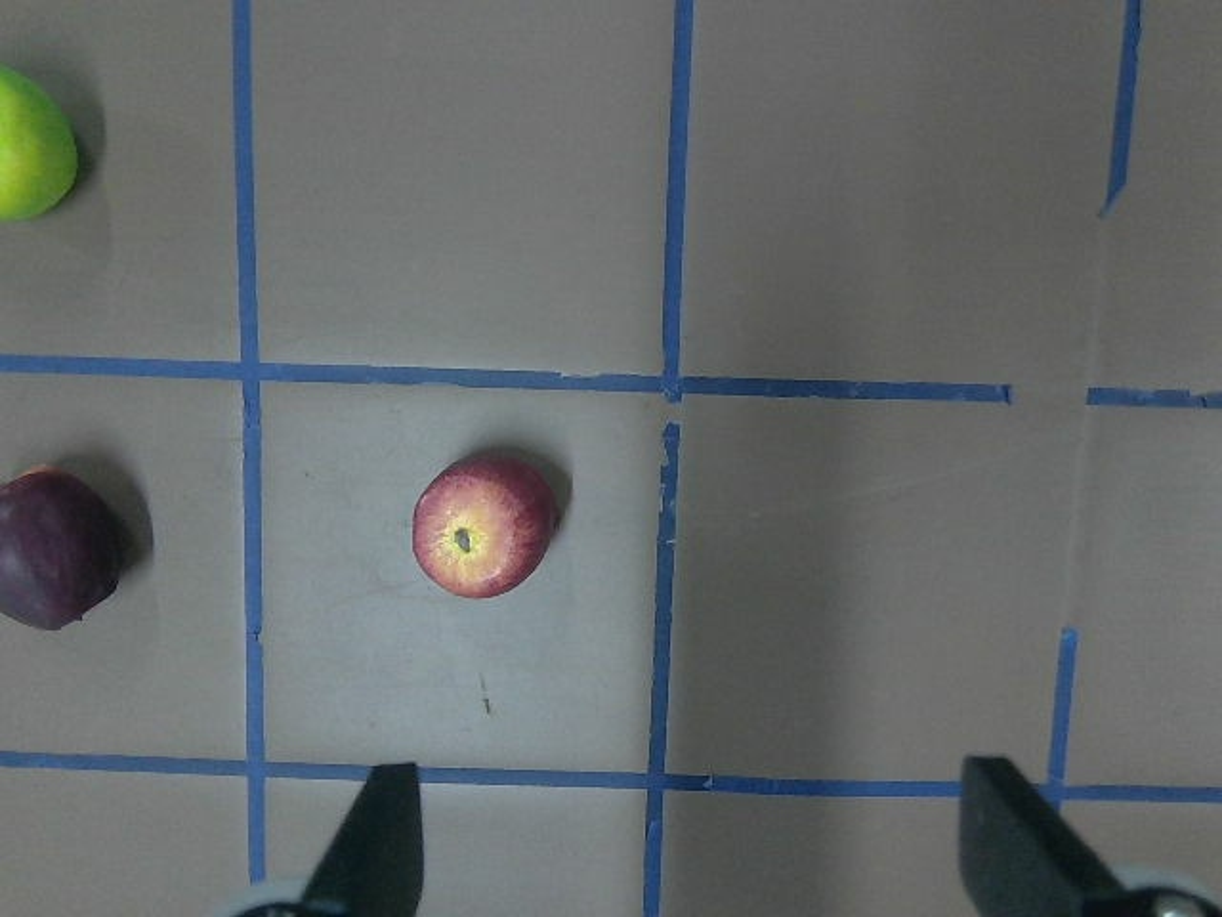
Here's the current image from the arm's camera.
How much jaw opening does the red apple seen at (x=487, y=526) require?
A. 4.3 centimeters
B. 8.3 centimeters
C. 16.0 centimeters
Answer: B.
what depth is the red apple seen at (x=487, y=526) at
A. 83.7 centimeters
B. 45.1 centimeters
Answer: B.
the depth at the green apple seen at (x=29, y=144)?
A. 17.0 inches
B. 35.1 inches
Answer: A.
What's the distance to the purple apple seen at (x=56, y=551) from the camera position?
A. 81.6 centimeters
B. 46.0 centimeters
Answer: B.
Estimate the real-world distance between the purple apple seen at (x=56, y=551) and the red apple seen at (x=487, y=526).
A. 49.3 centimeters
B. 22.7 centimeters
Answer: B.
